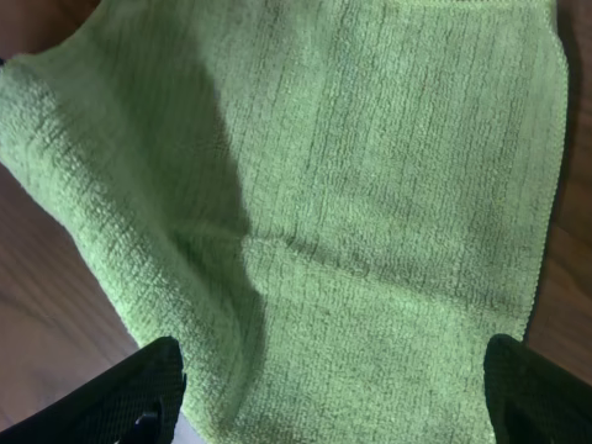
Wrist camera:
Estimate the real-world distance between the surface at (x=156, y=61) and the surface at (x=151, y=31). They're about 2.2 cm apart.
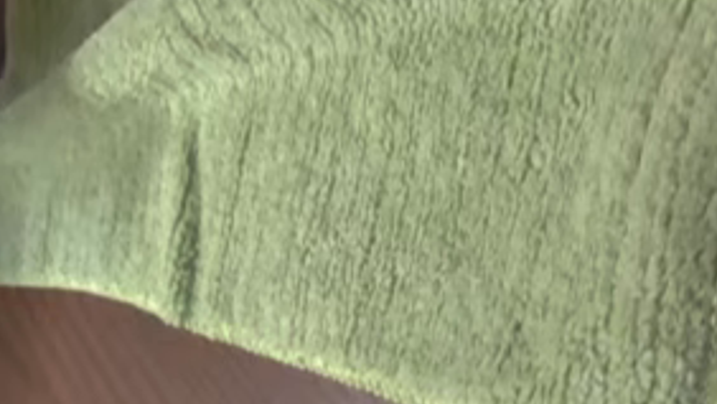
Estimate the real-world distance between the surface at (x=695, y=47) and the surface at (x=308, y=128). They're about 9.4 cm apart.
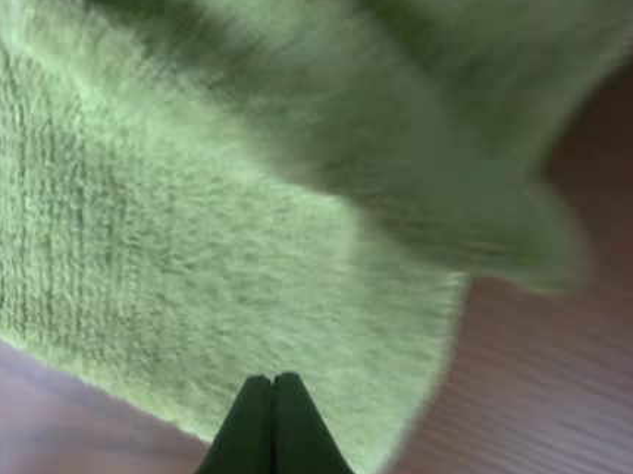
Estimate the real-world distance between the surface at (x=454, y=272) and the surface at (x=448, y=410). They're about 5.4 cm apart.
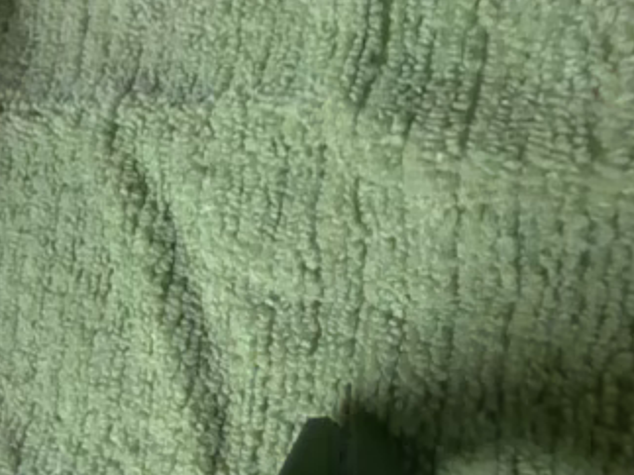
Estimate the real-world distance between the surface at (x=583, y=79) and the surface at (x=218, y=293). They're about 6.1 cm apart.
